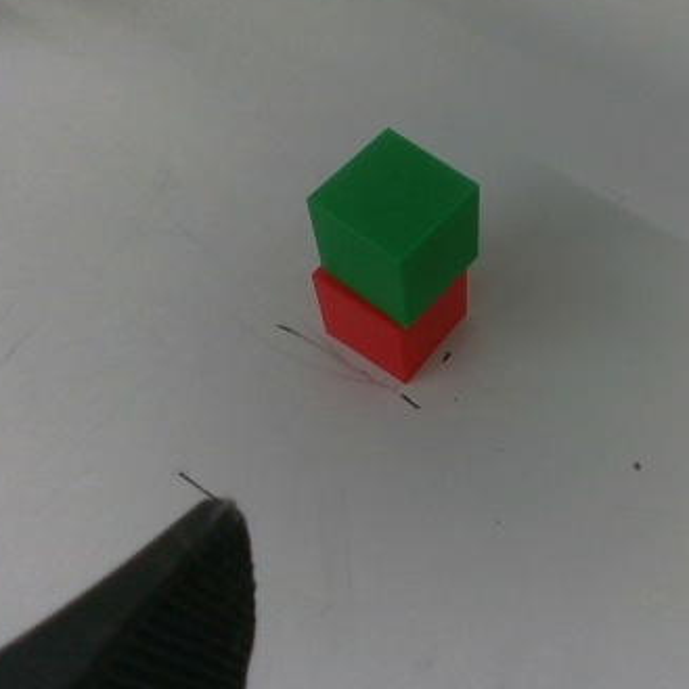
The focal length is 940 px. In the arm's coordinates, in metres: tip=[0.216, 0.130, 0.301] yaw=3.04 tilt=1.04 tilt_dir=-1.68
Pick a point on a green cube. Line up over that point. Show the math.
Green cube: pixel (394, 223)
Spot straight below the gripper: below the image
Error right in the image ≈ -0.036 m
Error up in the image ≈ 0.211 m
Image right, in the arm's axes = (cos(yaw), sin(yaw)) = (cos(3.04), sin(3.04)) = (-0.995, 0.101)
Image up, in the arm's axes = (-sin(yaw), cos(yaw)) = (-0.101, -0.995)
Move = error right × image right + error up × image up = -0.036 × (-0.995, 0.101) + 0.211 × (-0.101, -0.995) = (0.015, -0.214) m
New position = tip + move = (0.216, 0.130) + (0.015, -0.214) = (0.231, -0.084) m
Distance to move = √(0.015² + (-0.214)²) = 0.215 m
Already lined up (within 0.02 m)? 0.215 ≥ 0.02, so no
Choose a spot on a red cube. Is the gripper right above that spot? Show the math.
Red cube: pixel (390, 329)
Spot straight below the gripper: below the image
Error right in the image ≈ -0.041 m
Error up in the image ≈ 0.207 m
Image right, in the arm's axes = (cos(yaw), sin(yaw)) = (cos(3.04), sin(3.04)) = (-0.995, 0.101)
Image up, in the arm's axes = (-sin(yaw), cos(yaw)) = (-0.101, -0.995)
Move = error right × image right + error up × image up = -0.041 × (-0.995, 0.101) + 0.207 × (-0.101, -0.995) = (0.020, -0.210) m
New position = tip + move = (0.216, 0.130) + (0.020, -0.210) = (0.236, -0.080) m
Distance to move = √(0.020² + (-0.210)²) = 0.211 m
Lined up (within 0.02 m)? 0.211 ≥ 0.02, so no
